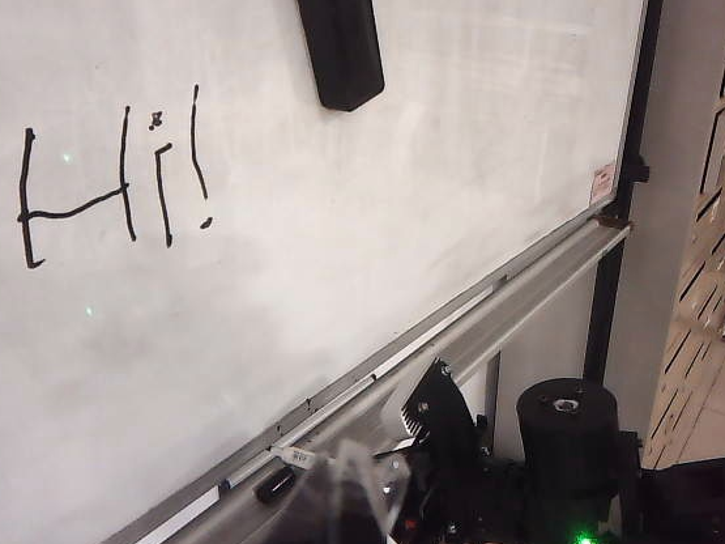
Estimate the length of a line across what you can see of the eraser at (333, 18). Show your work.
Real size ~ 5.2 cm
Edges: (302, 23), (373, 12)
Apparent size = sqrt((373 - 302)**2 + (23 - 12)**2) = 72 px
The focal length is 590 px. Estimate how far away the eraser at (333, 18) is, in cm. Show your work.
Depth = focal length * real size / apparent size = 590 * 5.2 / 72 = 42.6 cm
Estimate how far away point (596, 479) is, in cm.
35.2
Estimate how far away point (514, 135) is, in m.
0.75
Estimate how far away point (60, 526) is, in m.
0.37
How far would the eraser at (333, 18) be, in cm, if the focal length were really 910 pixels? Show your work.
Depth = focal length * real size / apparent size = 910 * 5.2 / 72 = 65.7 cm
